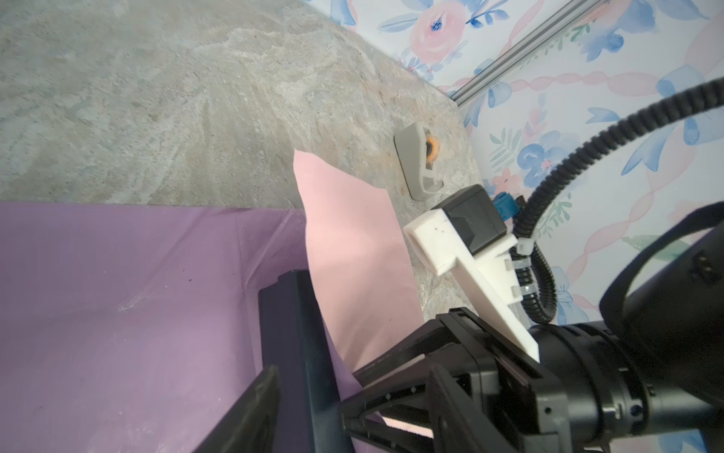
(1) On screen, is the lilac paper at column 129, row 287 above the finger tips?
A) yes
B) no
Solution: A) yes
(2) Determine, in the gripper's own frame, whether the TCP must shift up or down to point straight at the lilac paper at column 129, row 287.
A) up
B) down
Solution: B) down
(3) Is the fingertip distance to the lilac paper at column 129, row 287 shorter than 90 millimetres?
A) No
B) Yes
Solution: A) No
